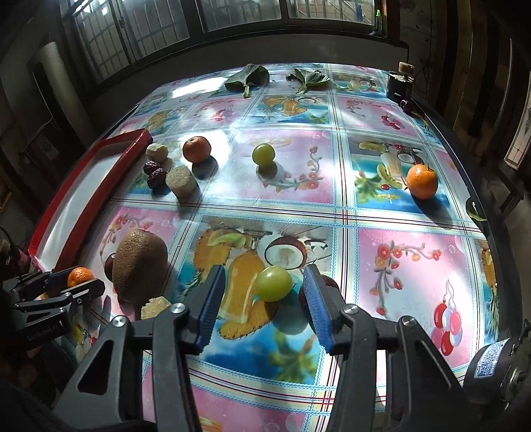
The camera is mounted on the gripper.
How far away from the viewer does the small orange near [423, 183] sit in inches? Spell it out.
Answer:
Six inches
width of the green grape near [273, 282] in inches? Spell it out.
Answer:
One inch
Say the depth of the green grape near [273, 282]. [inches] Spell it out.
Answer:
Five inches
